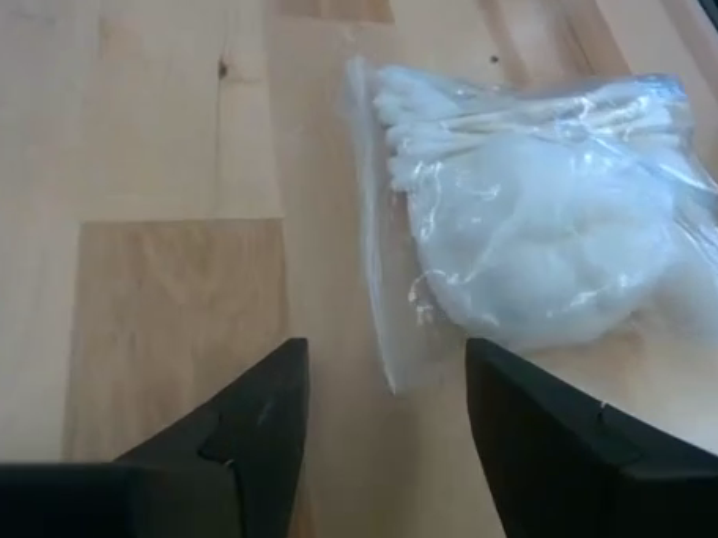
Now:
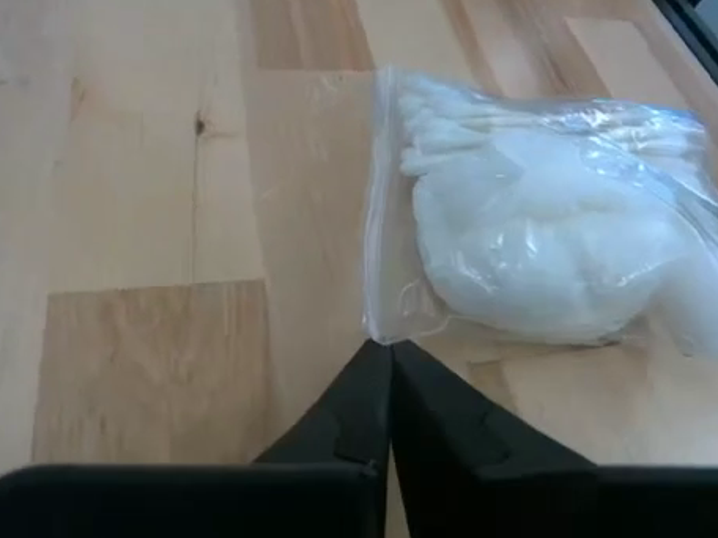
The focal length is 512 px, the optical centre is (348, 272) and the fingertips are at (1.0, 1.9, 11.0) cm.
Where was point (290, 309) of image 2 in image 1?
[305, 247]
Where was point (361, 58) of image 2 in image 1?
[381, 10]
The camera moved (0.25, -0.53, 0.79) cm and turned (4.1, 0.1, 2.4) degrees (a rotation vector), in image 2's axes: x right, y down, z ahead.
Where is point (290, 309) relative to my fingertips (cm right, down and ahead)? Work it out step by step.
Match in image 1: (305, 247)
Lens distortion: small
Without the rotation = (305, 247) rotated by (-4.1, -0.1, -2.4) degrees = (304, 285)
Shift in y = 285 - 309 = -24 px
Pixels from centre = 285 - 272 = 13 px
Depth = (focal length * move down - pixels from centre * move ahead) / shift = (512 * (-0.53) - 13 * 0.79) / (-24) = (-271.36 - 10.27) / (-24) = -281.63 / (-24) = 11.7 cm
Right of the camera = (x - centre x) * depth / focal length = (290 - 348) * 11.7 / 512 = -1.3 cm
Down from the camera = (y - centre y) * depth / focal length = (309 - 272) * 11.7 / 512 = 0.8 cm
Offset = (right, down, depth) - fingertips = (-1.3, 0.8, 11.7) - (1.0, 1.9, 11.0) = (-2.3, -1.1, 0.7) cm
Between the fingers? maybe
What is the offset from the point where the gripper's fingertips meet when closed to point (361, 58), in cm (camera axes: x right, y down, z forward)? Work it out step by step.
Match in image 1: (381, 10)
Lens distortion: small
Without the rotation = (381, 10) rotated by (-4.1, -0.1, -2.4) degrees = (369, 54)
Shift in x = 369 - 361 = 8 px, too small to triangulate
Estimated depth: about 16.7 cm
Right of the camera = (x - centre x) * depth / focal length = (361 - 348) * 16.7 / 512 = 0.4 cm
Down from the camera = (y - centre y) * depth / focal length = (58 - 272) * 16.7 / 512 = -7.0 cm
Offset = (right, down, depth) - fingertips = (0.4, -7.0, 16.7) - (1.0, 1.9, 11.0) = (-0.6, -8.9, 5.7) cm
Between the fingers? no
